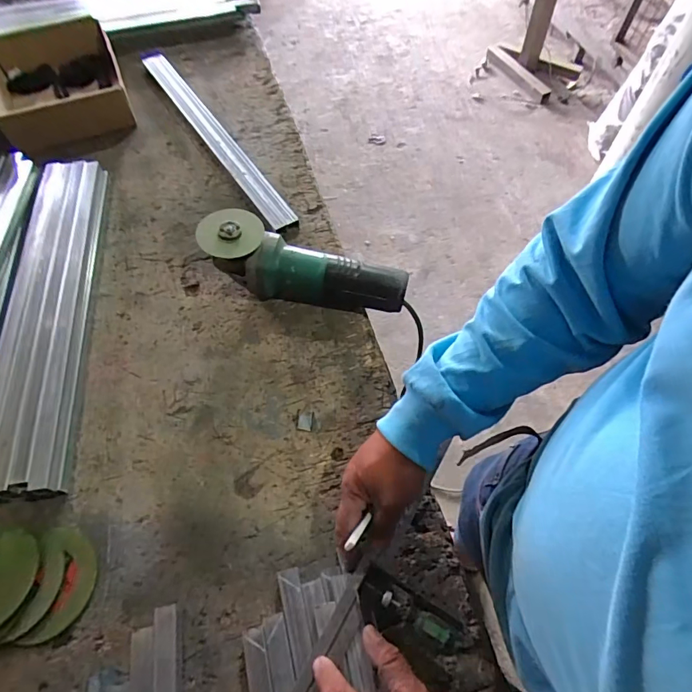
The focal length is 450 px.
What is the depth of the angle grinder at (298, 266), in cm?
60.4
